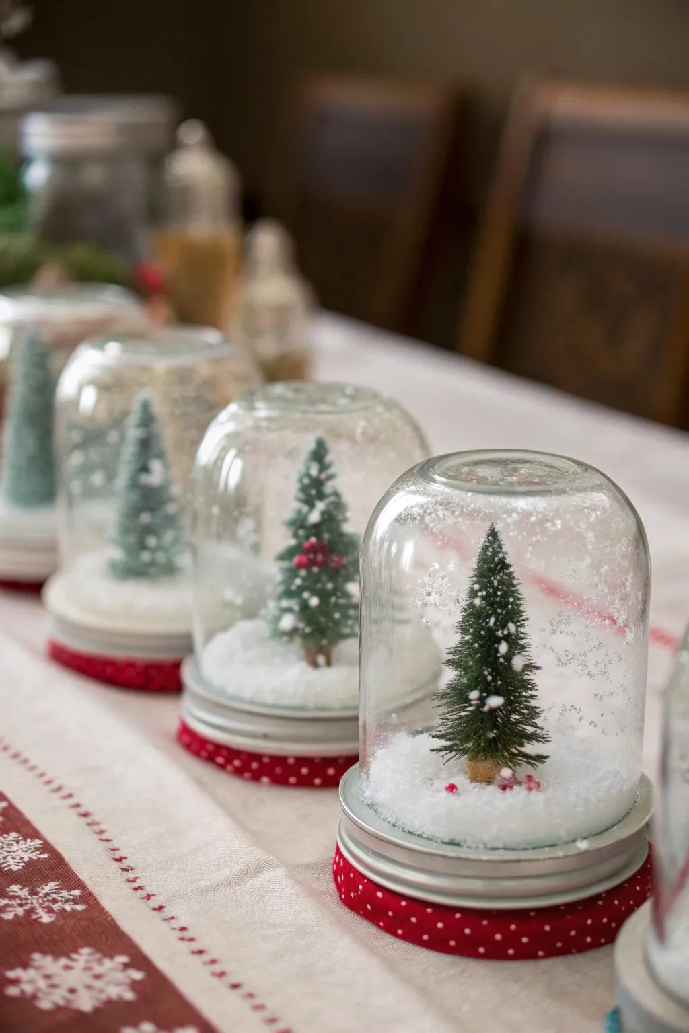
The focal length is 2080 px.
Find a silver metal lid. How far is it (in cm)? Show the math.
Location: (490, 867)
Edge pixels: (341, 848), (638, 867)
Span in pixels = √((638 − 341)² + (867 − 848)²) = 298 px
Actual span ≈ 8.3 cm
Distance = focal length × actual span / span in pixels = 2080 × 8.3 / 298 = 57.9 cm
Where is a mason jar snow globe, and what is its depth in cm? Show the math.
Location: (501, 699)
Edge pixels: (493, 955), (509, 450)
Span in pixels = √((509 − 493)² + (955 − 450)²) = 505 px
Actual span ≈ 14.4 cm
Distance = focal length × actual span / span in pixels = 2080 × 14.4 / 505 = 59.3 cm
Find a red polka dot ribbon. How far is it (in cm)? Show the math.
Location: (494, 923)
Edge pixels: (342, 902), (621, 923)
Span in pixels = √((621 − 342)² + (923 − 902)²) = 280 px
Actual span ≈ 7.8 cm
Distance = focal length × actual span / span in pixels = 2080 × 7.8 / 280 = 57.9 cm
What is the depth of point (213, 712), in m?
0.692
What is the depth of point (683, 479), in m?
1.011
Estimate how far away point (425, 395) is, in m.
1.192
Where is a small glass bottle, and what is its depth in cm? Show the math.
Location: (200, 228)
Edge pixels: (195, 119), (204, 323)
Span in pixels = √((204 − 195)² + (323 − 119)²) = 204 px
Actual span ≈ 11.9 cm
Distance = focal length × actual span / span in pixels = 2080 × 11.9 / 204 = 121.3 cm
